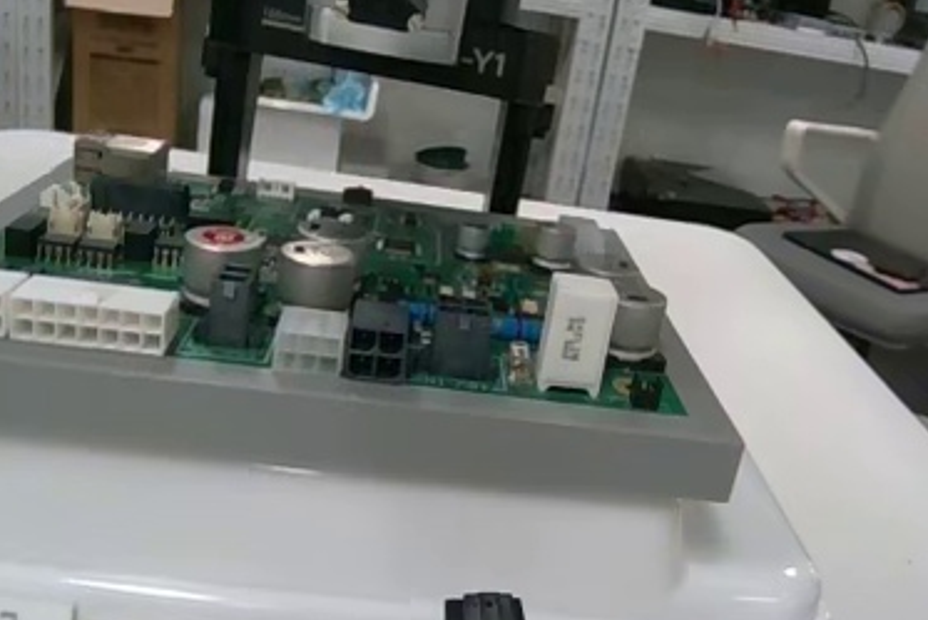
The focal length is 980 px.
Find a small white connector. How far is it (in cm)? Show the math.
Location: (299, 337)
Endpoints: (274, 337), (340, 344)
Apparent size = √((340 - 274)² + (344 - 337)²) = 66 px
Actual size ≈ 1.4 cm
Depth = focal length × actual size / apparent size = 980 × 1.4 / 66 = 20.8 cm
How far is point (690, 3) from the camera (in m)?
2.50
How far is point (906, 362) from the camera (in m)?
2.74
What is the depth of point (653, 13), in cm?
242.4
